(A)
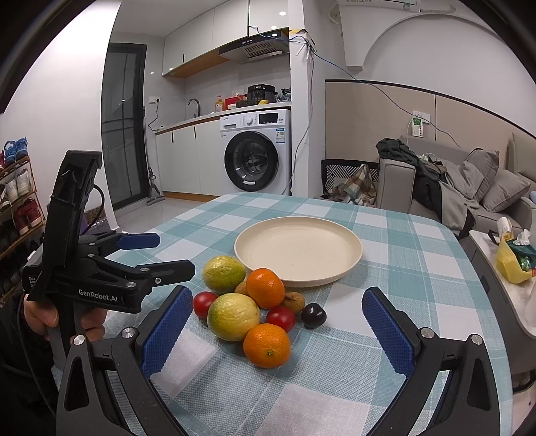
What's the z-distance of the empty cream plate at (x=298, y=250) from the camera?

33.2 cm

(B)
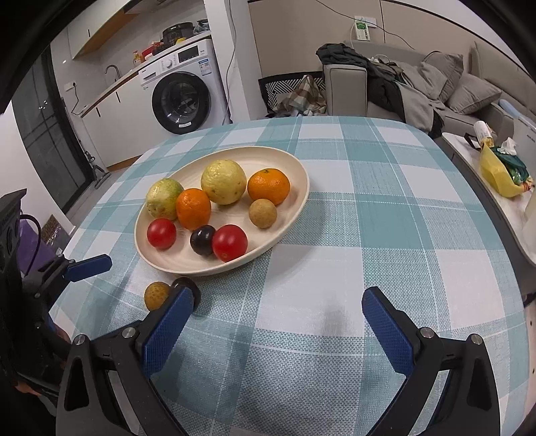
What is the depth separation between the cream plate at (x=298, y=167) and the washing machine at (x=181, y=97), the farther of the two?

97.3 cm

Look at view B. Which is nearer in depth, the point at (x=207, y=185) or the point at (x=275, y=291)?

the point at (x=275, y=291)

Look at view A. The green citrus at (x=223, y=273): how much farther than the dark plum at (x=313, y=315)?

3.6 cm

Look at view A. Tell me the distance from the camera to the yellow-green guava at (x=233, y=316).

16.3 cm

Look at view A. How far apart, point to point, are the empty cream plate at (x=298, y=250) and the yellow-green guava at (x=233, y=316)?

18.8 cm

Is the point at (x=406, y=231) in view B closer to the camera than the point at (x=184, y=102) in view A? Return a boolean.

true

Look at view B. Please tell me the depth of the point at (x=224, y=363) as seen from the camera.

11.8 cm

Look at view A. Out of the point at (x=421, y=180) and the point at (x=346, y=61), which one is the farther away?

the point at (x=346, y=61)

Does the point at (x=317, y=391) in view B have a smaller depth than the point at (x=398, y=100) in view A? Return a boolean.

true

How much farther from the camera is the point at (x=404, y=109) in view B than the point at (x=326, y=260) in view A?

41.1 cm

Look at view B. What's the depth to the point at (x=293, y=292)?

14.8 cm

